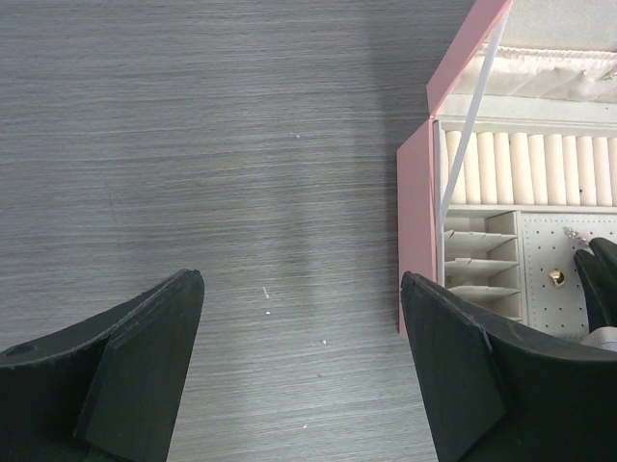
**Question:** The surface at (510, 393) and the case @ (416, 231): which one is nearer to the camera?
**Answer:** surface at (510, 393)

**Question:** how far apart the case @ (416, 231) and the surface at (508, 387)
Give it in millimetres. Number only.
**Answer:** 233

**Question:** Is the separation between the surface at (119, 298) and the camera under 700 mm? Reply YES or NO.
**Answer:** YES.

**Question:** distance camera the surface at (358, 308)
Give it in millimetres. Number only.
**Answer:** 337

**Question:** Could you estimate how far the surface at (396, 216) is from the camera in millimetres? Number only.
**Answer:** 349

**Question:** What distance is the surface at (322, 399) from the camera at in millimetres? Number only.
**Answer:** 326

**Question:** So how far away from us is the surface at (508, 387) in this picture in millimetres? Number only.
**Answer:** 71

